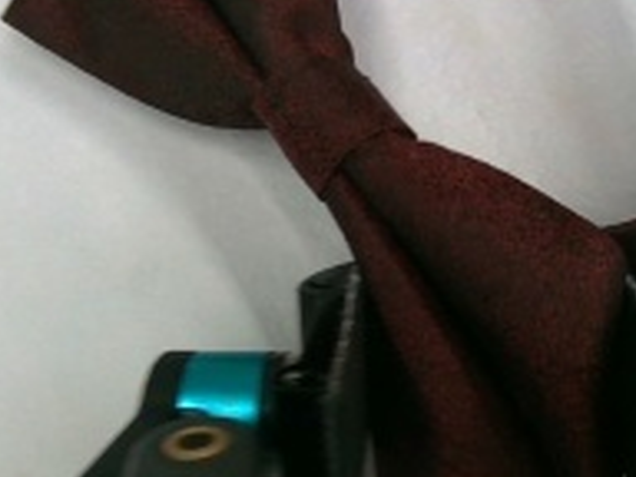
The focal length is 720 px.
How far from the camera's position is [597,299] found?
8.2 centimetres

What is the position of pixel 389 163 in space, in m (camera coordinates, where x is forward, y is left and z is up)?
(0.091, -0.009, 0.009)

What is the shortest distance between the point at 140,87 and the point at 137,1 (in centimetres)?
1.8

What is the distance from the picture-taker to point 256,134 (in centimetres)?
12.3

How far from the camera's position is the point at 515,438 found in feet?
0.28

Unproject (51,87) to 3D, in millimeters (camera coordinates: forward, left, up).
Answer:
(131, 45, 25)

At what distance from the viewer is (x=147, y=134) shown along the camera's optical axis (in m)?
0.13

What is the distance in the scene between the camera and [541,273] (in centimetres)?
8.3

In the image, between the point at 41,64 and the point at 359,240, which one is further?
the point at 41,64

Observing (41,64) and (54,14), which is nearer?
(54,14)

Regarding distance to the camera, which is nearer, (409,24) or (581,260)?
(581,260)

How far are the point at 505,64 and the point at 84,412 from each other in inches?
3.44

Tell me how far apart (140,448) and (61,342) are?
0.184 feet

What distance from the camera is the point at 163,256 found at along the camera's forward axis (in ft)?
0.39

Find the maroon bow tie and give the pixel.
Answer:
(372, 147)

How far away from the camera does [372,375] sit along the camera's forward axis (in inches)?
3.52

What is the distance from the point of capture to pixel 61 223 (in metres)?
0.12

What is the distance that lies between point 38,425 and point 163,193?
0.04 metres
